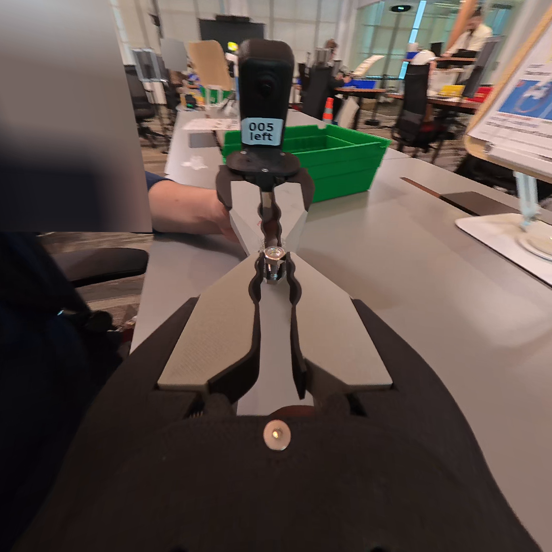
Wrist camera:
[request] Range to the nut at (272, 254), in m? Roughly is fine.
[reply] 0.15
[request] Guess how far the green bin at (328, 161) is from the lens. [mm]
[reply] 418
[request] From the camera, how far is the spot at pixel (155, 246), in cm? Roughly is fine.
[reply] 35
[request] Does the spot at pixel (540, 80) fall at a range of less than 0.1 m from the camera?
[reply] no
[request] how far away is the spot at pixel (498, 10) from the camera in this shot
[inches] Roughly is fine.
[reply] 174
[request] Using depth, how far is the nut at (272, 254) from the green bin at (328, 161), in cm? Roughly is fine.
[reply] 34
